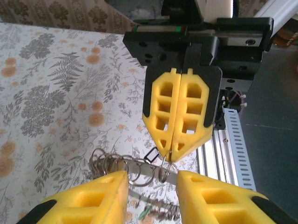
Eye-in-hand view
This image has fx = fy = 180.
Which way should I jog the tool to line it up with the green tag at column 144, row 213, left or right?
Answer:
left
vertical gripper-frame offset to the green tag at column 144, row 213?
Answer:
down: 273 millimetres
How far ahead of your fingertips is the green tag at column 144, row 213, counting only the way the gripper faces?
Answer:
172 millimetres
